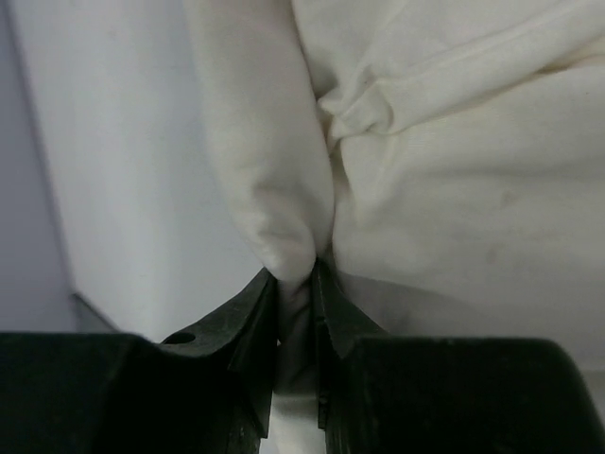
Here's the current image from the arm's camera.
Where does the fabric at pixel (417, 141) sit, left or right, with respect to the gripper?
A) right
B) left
A
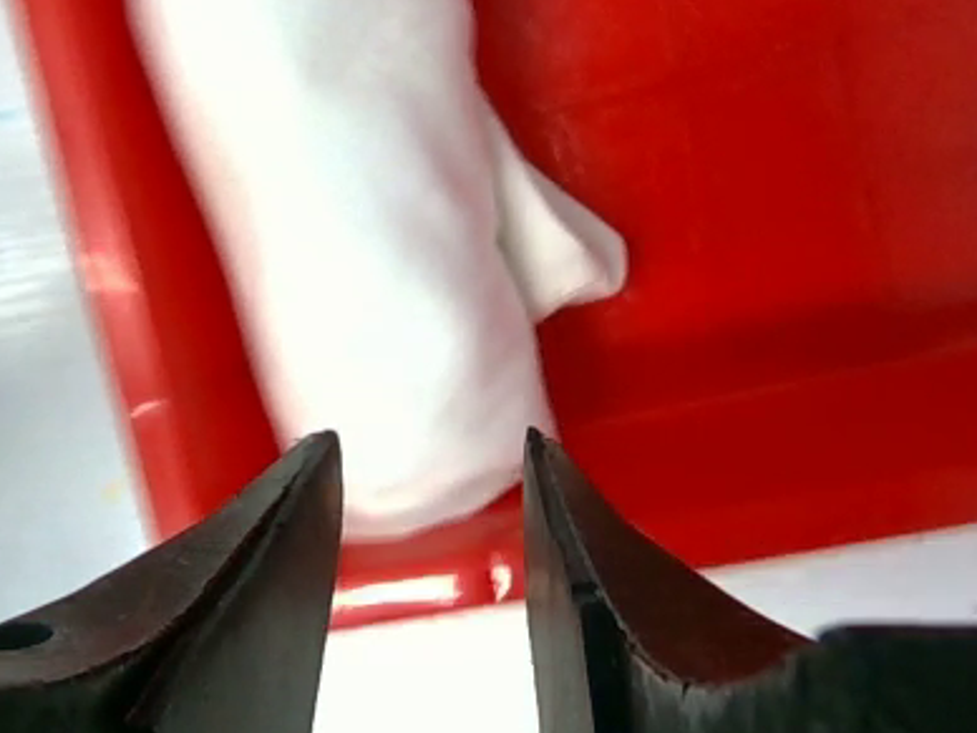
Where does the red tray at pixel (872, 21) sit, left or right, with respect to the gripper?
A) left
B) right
B
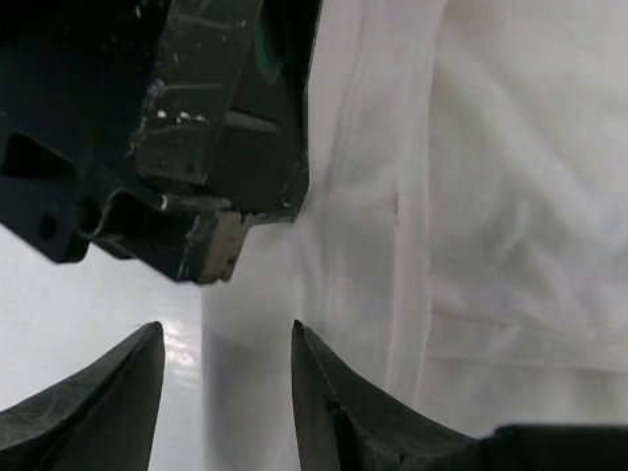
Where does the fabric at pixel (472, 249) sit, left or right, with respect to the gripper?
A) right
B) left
A
